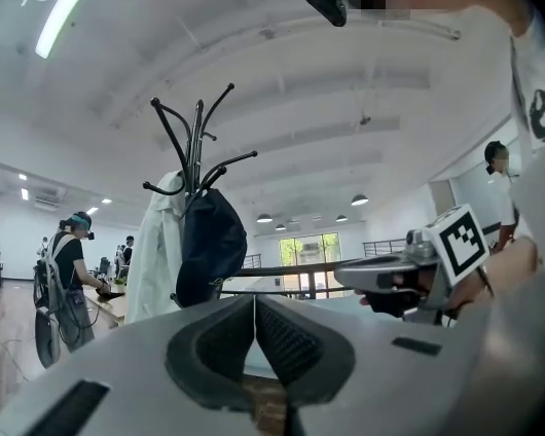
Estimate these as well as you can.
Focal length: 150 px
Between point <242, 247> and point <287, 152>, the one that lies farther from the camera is point <287, 152>.
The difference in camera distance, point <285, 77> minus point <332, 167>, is -232 cm.
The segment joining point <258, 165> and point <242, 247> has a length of 395 cm.
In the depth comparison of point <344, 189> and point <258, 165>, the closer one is point <258, 165>.
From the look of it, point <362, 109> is 249 cm from the camera.
